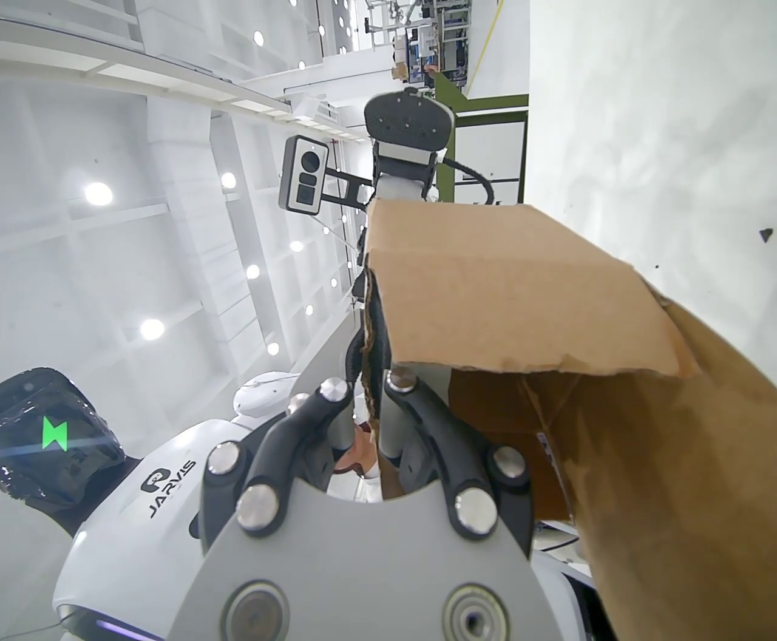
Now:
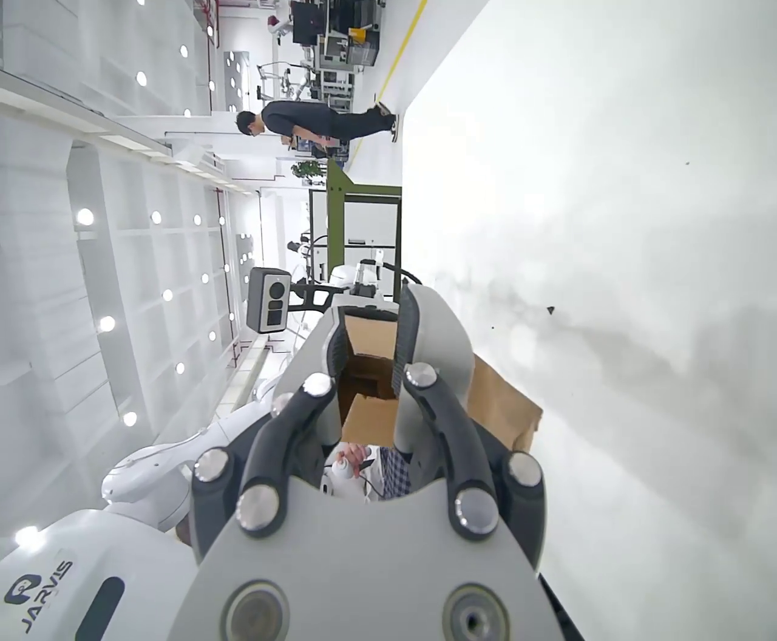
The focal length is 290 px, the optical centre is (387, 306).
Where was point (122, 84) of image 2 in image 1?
[243, 48]
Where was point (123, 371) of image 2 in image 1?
[267, 309]
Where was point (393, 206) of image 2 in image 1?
[519, 125]
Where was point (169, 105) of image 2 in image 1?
[285, 61]
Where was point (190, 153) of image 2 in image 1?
[307, 106]
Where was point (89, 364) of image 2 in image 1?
[243, 304]
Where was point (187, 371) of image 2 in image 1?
[315, 313]
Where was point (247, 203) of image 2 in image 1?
[361, 151]
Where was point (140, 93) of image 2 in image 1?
[259, 53]
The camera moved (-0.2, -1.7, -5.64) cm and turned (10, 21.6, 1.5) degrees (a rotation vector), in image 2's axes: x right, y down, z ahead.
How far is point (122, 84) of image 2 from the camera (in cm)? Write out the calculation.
In image 1: (243, 48)
Lens distortion: too large to triangulate
Depth ≈ 351.3 cm
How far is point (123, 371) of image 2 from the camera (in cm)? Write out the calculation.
In image 1: (267, 309)
Lens distortion: too large to triangulate
Depth ≈ 395.4 cm
